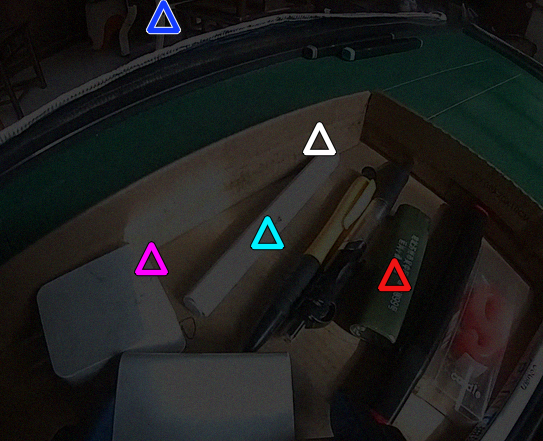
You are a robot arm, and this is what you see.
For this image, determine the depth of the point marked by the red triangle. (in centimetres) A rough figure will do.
15
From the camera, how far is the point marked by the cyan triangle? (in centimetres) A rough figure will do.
17
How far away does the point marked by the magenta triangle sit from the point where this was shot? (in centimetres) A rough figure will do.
16
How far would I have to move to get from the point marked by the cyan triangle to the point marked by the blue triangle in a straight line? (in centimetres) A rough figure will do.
189
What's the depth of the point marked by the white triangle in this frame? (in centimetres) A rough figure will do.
21
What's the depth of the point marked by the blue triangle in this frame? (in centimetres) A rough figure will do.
162
